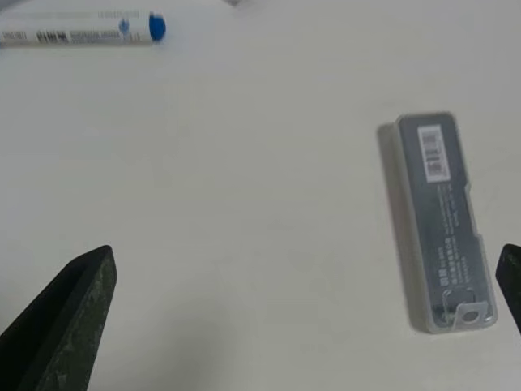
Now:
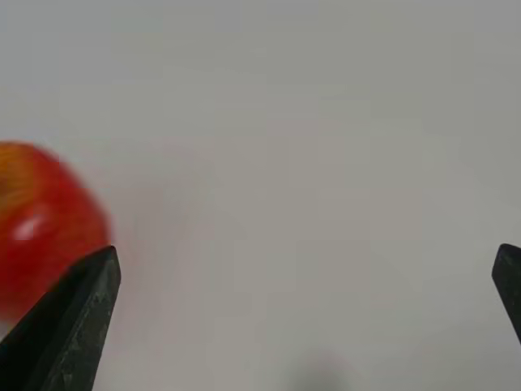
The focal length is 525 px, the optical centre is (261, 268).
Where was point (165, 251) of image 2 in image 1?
out of view
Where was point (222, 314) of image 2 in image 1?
out of view
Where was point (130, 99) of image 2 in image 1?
[127, 321]
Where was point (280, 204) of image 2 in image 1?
out of view
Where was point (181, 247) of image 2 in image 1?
out of view
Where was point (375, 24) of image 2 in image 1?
[396, 274]
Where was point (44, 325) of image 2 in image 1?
on the gripper
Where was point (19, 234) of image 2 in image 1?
out of view
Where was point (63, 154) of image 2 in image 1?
hidden
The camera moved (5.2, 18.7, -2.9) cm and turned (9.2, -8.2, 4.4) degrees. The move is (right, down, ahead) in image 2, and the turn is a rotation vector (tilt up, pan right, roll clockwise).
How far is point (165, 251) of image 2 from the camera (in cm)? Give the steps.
Same point in image 1: out of view, so can't triangulate
Estimated depth ≈ 28.2 cm
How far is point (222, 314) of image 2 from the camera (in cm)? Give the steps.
Same point in image 1: out of view, so can't triangulate
Estimated depth ≈ 26.3 cm
